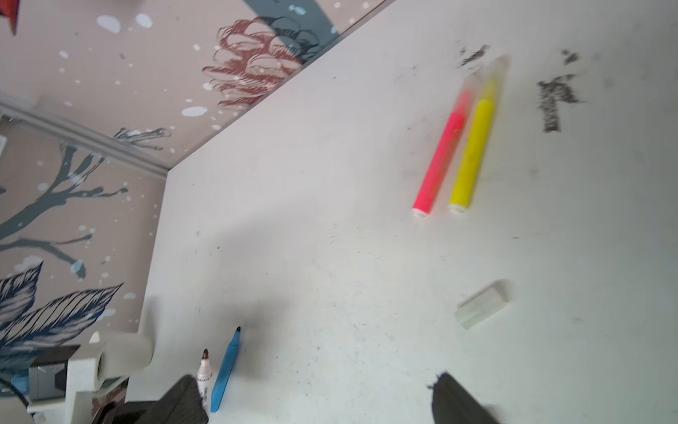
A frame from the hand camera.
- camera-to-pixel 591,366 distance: 0.197 m
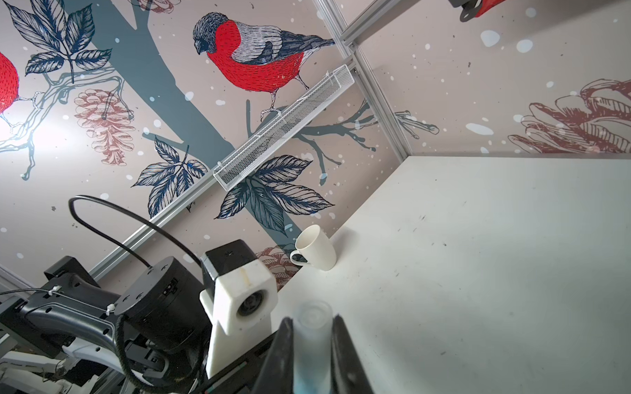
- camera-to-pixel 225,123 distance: 0.649 m
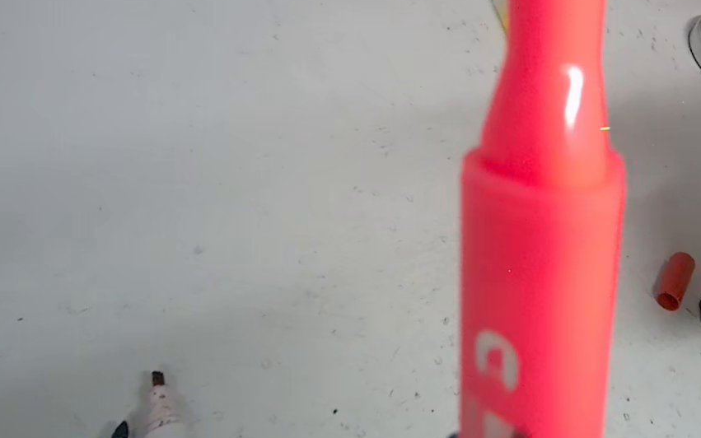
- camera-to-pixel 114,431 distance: 0.274 m
